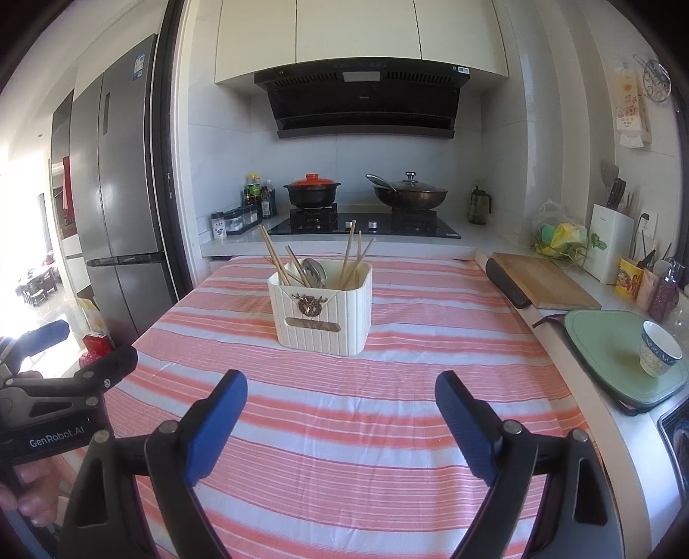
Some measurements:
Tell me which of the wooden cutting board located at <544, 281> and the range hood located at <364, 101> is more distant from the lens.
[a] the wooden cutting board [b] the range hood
b

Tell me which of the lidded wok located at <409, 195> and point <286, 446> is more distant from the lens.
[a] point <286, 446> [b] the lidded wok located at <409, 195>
b

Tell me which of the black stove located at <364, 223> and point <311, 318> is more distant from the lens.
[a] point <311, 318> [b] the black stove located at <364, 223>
b

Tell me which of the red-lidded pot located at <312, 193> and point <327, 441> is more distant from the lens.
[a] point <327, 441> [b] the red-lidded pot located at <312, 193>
b

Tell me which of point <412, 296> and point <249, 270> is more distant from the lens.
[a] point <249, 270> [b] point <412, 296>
a

